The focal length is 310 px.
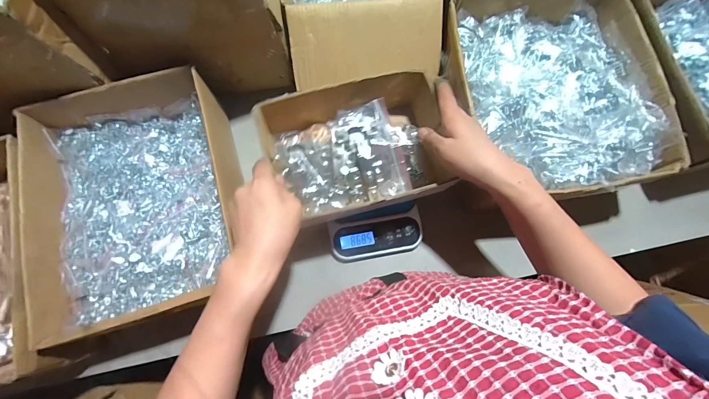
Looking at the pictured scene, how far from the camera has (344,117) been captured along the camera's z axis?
17.28 inches

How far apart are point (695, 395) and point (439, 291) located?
156 mm

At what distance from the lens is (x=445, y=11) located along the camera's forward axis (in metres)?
0.468

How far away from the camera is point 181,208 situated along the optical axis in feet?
1.498

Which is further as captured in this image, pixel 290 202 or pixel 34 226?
pixel 34 226

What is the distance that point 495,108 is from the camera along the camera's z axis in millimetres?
421

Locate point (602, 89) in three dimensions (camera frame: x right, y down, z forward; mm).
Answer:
(358, -158, 447)

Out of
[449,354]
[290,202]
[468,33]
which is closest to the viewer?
[449,354]

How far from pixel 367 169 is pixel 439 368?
0.901 ft

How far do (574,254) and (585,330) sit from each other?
16.1 cm

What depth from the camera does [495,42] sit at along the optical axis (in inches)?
18.87

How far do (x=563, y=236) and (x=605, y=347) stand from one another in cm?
16.9

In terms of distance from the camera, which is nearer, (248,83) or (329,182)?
(329,182)

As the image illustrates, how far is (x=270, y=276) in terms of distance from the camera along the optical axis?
1.036 ft

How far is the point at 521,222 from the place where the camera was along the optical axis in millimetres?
345

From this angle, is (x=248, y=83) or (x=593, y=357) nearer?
(x=593, y=357)

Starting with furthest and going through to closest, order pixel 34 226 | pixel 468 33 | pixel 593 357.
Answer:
pixel 468 33 → pixel 34 226 → pixel 593 357

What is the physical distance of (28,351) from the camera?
1.155ft

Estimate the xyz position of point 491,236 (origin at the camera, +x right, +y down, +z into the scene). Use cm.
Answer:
(21.8, 5.9, 49.2)

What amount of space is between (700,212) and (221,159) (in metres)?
0.768

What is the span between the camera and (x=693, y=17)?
52.4 cm

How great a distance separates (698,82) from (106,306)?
2.885ft

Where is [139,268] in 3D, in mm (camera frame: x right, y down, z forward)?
(-284, 91, 410)
